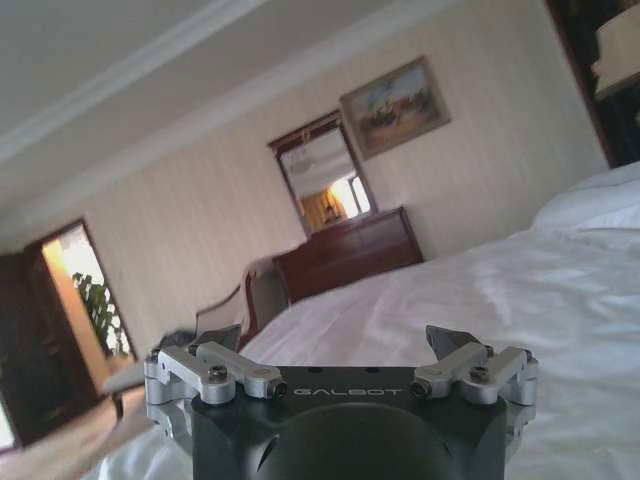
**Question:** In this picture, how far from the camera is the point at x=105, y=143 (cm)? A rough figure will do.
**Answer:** 352 cm from the camera.

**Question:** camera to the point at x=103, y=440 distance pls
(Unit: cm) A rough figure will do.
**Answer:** Looks like 297 cm.

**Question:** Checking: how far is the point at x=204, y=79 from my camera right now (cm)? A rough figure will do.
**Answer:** Maybe 313 cm.

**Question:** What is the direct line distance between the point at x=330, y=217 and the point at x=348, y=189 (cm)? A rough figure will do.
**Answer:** roughly 29 cm

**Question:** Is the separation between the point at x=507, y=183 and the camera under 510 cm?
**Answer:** Yep.

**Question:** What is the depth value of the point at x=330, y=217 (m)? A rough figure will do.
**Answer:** About 3.44 m from the camera.

